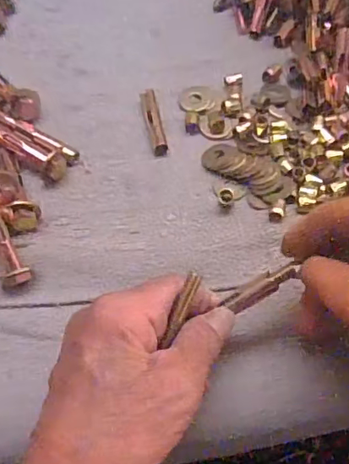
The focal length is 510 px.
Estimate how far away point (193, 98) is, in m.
0.334
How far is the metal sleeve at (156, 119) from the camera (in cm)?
32.5
